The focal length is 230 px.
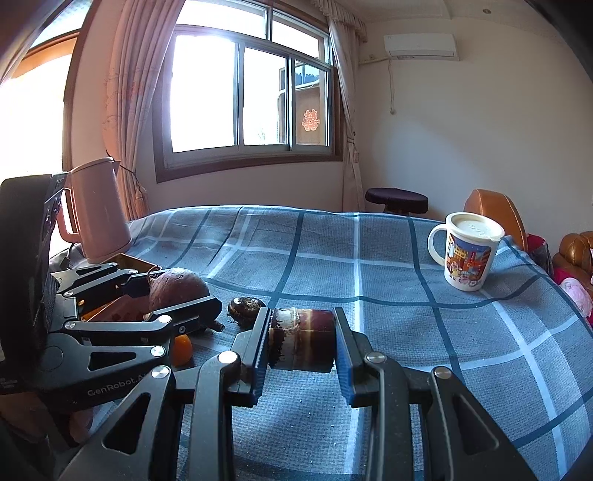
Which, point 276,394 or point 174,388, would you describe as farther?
point 276,394

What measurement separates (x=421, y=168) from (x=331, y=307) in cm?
229.2

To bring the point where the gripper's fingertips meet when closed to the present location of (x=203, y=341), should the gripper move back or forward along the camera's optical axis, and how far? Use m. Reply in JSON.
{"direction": "forward", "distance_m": 0.079}

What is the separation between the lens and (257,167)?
150.7 cm

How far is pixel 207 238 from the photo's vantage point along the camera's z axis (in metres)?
0.411

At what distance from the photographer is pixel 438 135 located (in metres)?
1.702

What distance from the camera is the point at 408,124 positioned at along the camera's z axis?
1863 millimetres

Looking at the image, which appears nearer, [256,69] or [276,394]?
[276,394]

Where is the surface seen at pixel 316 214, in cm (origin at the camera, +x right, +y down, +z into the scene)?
(3.2, -7.6, 41.9)

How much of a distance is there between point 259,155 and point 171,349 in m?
1.635

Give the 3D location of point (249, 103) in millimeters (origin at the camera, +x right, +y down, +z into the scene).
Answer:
(-367, -1115, 1369)

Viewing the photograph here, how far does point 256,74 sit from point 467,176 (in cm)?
207.3

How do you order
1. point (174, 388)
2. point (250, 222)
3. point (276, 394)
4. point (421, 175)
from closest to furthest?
1. point (174, 388)
2. point (276, 394)
3. point (250, 222)
4. point (421, 175)

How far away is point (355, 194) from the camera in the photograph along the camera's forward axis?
2307mm

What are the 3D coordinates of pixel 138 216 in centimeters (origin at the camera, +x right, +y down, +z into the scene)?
(-78.6, -18.7, 89.6)

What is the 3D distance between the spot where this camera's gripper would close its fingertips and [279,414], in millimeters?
83

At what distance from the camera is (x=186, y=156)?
3.741 feet

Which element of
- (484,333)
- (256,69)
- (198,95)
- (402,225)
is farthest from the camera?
(256,69)

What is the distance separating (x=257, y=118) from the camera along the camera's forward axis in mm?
1481

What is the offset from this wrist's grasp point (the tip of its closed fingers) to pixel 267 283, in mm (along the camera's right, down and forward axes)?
(-44, 4, 180)

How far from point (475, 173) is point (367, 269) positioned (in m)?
2.163

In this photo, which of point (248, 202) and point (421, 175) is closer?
point (248, 202)

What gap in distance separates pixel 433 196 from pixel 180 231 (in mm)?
2309

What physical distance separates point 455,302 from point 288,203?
66.54 inches

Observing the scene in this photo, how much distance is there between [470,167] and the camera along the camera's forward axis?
1.601 meters

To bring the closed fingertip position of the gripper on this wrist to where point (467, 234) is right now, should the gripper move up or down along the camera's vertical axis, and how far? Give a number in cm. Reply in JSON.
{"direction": "up", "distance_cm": 6.3}

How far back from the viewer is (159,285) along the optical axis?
0.136 meters
